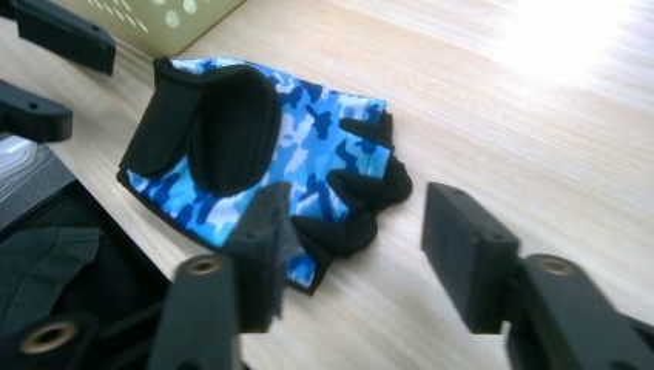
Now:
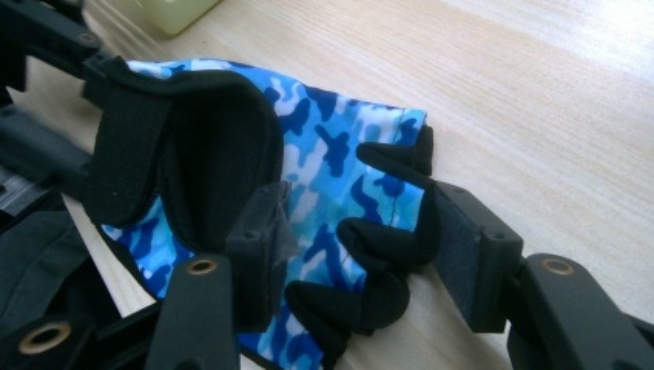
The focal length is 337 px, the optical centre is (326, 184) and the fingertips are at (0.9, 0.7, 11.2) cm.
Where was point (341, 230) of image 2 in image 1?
[329, 178]
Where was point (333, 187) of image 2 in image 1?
[321, 146]
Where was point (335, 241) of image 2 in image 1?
[326, 186]
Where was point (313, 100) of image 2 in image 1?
[304, 88]
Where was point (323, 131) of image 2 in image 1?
[311, 109]
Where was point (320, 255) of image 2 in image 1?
[313, 196]
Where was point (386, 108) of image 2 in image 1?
[357, 97]
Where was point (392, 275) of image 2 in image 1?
[366, 213]
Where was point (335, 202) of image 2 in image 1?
[322, 157]
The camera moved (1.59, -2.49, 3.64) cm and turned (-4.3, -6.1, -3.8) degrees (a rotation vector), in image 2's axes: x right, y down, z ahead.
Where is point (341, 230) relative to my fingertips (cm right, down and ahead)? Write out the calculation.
Same point in image 1: (329, 178)
Lens distortion: small
Corrected for the turn = (329, 178) rotated by (4.3, 6.1, 3.8) degrees = (366, 154)
Parallax in y = 154 - 230 = -76 px
Pixels from centre = 154 - 184 = -30 px
Depth = (focal length * move down - pixels from centre * move ahead) / parallax = (337 * (-2.49) - (-30) * 3.64) / (-76) = (-839.13 - (-109.2)) / (-76) = -729.93 / (-76) = 9.6 cm
Right of the camera = (x - centre x) * depth / focal length = (341 - 326) * 9.6 / 337 = 0.4 cm
Down from the camera = (y - centre y) * depth / focal length = (230 - 184) * 9.6 / 337 = 1.3 cm
Offset = (right, down, depth) - fingertips = (0.4, 1.3, 9.6) - (0.9, 0.7, 11.2) = (-0.5, 0.6, -1.6) cm
Between the fingers? yes
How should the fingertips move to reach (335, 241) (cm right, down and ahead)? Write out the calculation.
Same point in image 1: (326, 186)
Lens distortion: small
Corrected for the turn = (326, 186) rotated by (4.3, 6.1, 3.8) degrees = (363, 162)
Parallax in y = 162 - 241 = -79 px
Pixels from centre = 162 - 184 = -22 px
Depth = (focal length * move down - pixels from centre * move ahead) / parallax = (337 * (-2.49) - (-22) * 3.64) / (-79) = (-839.13 - (-80.08)) / (-79) = -759.05 / (-79) = 9.6 cm
Right of the camera = (x - centre x) * depth / focal length = (335 - 326) * 9.6 / 337 = 0.3 cm
Down from the camera = (y - centre y) * depth / focal length = (241 - 184) * 9.6 / 337 = 1.6 cm
Offset = (right, down, depth) - fingertips = (0.3, 1.6, 9.6) - (0.9, 0.7, 11.2) = (-0.6, 0.9, -1.6) cm
Between the fingers? yes
